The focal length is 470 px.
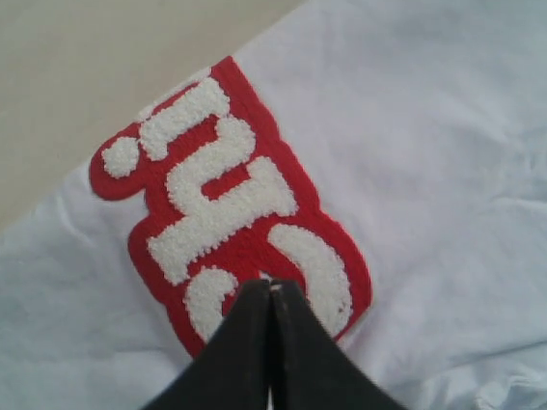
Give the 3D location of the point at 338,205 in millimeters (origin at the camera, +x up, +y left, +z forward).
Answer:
(0, -28, 206)

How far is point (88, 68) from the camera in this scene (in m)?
0.275

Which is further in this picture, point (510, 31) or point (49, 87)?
point (49, 87)

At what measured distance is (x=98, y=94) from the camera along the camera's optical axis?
0.887 feet

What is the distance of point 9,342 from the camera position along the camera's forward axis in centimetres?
24.8

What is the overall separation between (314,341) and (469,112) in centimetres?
15.5

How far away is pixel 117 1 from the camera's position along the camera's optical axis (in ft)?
0.921

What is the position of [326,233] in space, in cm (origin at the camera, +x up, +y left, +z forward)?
(-1.2, -2.2, 20.1)

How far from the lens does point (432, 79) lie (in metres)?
0.215

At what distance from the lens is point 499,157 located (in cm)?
20.1

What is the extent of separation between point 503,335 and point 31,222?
0.754ft

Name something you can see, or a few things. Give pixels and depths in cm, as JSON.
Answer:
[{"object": "cloth", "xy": [443, 172], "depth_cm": 20.3}, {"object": "logo", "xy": [222, 211], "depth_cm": 20.4}]

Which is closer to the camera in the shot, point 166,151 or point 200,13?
point 166,151

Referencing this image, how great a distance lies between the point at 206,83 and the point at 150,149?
3.9 centimetres

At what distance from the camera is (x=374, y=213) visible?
0.206 meters

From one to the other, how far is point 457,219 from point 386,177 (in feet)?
0.110

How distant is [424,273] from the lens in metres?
0.204
